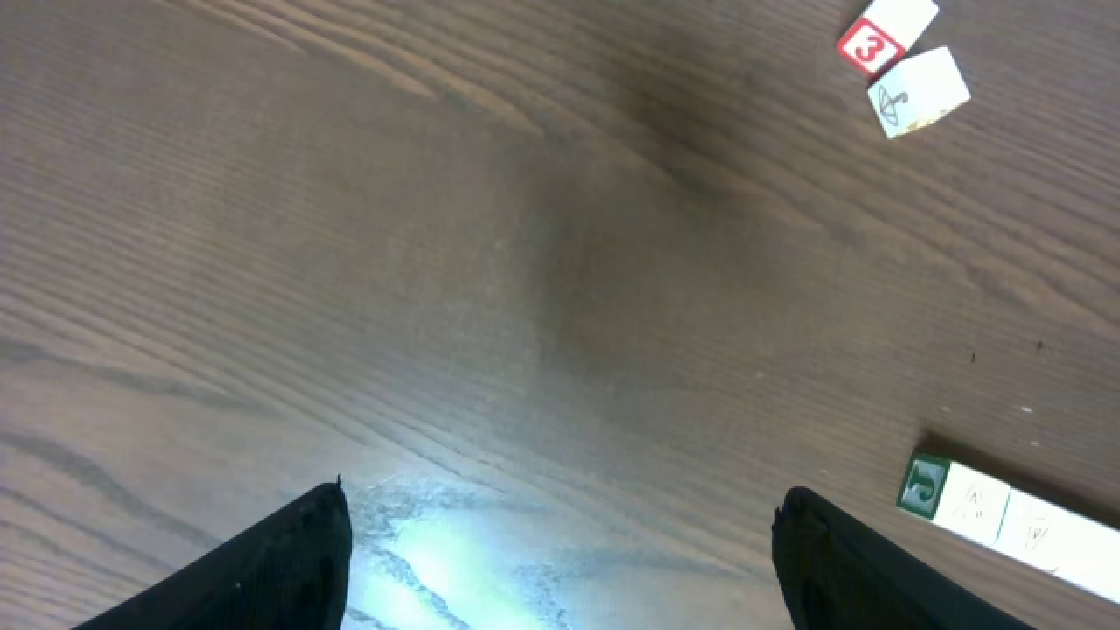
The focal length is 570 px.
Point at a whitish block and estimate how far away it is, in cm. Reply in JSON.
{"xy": [919, 90], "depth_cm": 28.4}
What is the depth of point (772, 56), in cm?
31.6
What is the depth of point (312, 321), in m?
0.289
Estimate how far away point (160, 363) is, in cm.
28.4
